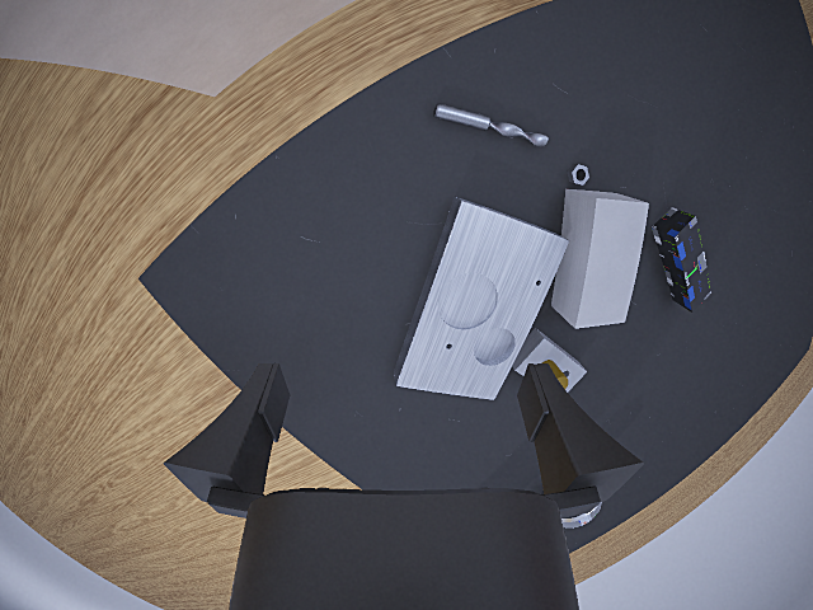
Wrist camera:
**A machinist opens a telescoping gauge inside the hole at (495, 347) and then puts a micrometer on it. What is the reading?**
approx. 38 millimeters

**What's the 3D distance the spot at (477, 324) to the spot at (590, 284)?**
approx. 99 millimeters

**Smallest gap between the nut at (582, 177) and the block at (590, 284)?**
approx. 5 millimeters

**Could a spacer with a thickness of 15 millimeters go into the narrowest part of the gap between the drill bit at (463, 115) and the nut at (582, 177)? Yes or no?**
yes

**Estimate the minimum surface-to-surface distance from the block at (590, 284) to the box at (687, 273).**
approx. 54 millimeters

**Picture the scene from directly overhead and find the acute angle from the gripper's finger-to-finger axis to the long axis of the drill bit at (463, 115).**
approx. 11 deg

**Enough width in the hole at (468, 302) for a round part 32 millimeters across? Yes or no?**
yes

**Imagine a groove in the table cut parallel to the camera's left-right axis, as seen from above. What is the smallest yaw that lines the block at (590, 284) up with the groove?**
approx. 89 deg

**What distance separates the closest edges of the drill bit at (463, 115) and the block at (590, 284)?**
approx. 42 millimeters

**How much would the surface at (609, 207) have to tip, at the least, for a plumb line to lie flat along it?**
approx. 90 deg

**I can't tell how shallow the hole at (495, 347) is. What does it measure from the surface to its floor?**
approx. 9 millimeters

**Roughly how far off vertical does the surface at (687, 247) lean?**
approx. 90 deg

